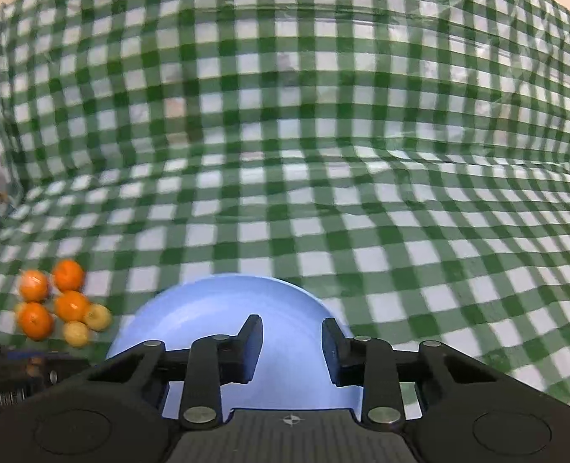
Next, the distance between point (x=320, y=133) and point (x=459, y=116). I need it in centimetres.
27.2

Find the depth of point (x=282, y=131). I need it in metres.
0.508

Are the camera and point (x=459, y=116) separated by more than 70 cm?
No.

